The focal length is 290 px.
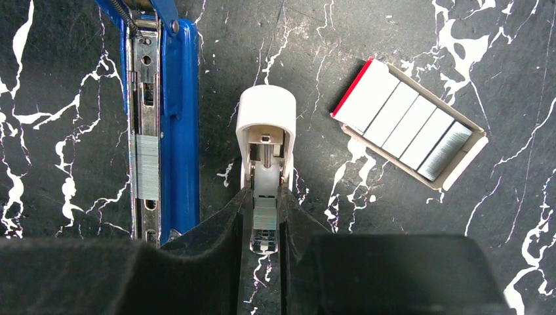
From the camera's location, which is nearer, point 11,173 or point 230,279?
point 230,279

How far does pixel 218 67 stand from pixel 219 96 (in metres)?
0.016

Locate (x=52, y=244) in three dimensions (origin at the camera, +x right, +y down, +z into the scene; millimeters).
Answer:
(-27, 10, 34)

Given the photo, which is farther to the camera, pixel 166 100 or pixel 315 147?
pixel 315 147

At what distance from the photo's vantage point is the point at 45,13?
0.149 meters

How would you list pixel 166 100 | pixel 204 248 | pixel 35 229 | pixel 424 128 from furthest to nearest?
pixel 35 229 → pixel 424 128 → pixel 166 100 → pixel 204 248

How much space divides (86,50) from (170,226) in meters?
0.107

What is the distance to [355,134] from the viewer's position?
0.162 meters

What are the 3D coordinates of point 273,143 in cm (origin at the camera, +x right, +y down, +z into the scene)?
(-0.2, -0.7, 11.9)

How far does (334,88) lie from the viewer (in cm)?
15.8

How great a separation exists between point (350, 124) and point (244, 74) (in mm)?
65

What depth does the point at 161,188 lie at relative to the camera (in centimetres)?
14.6

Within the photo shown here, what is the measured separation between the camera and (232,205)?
11.6 centimetres

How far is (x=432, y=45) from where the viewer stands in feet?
0.495

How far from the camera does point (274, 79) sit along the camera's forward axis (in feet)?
0.516

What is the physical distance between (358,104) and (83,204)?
0.590ft

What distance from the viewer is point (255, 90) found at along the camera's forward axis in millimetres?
104

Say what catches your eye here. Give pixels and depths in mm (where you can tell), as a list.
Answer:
- box (410,130): 158 mm
- white gadget (265,125)
- open stapler (178,118): 152 mm
